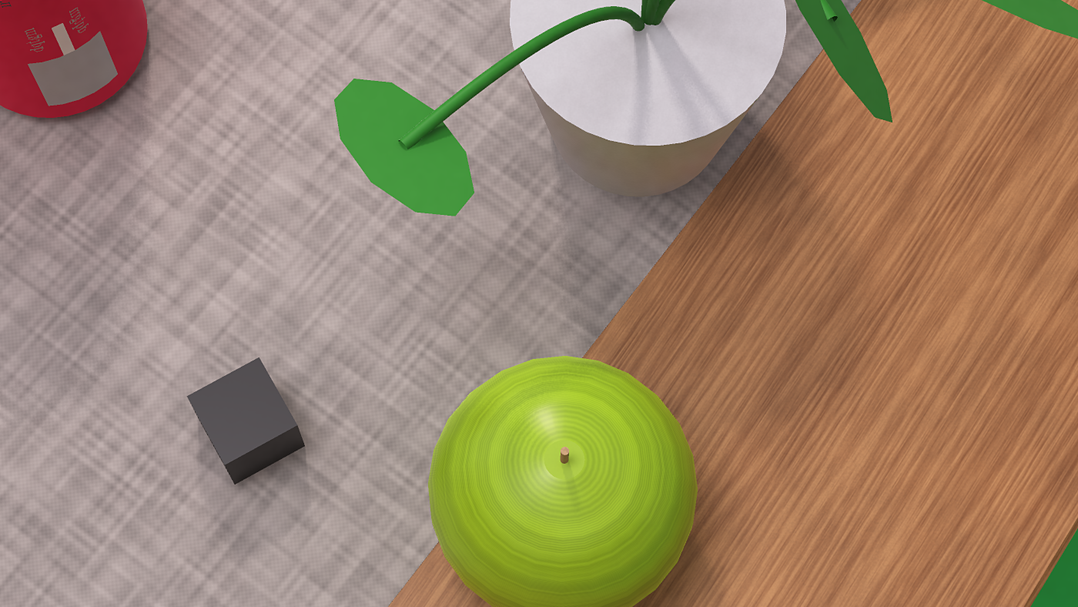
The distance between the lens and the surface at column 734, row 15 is 0.73m.
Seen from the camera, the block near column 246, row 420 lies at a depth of 0.74m.
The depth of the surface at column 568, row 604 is 0.69m.
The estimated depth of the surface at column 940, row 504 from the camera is 0.76m.
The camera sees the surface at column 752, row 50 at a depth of 0.72m.
